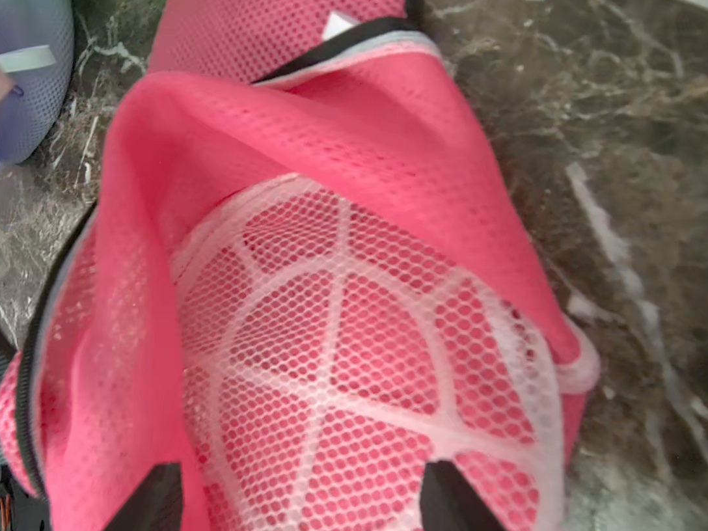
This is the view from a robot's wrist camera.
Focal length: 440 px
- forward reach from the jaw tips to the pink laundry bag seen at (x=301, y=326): 6.0 cm.
